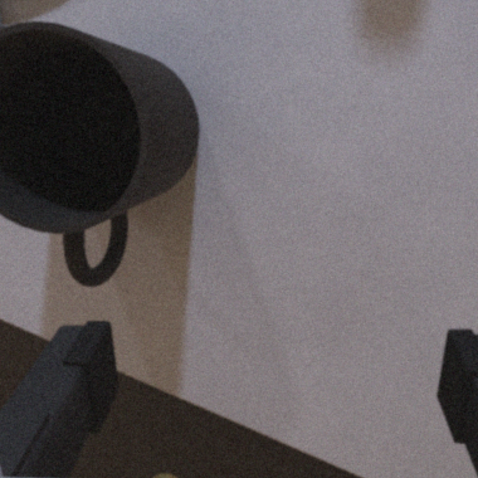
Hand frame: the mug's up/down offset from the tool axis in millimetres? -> Should be 13 mm up.
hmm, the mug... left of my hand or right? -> Left, judging by the image.
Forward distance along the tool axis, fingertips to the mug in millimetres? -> 219 mm along the approach axis.
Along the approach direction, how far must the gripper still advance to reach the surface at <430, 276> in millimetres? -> I'd say 197 mm.
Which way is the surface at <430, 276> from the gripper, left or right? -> Going by the photo, right.
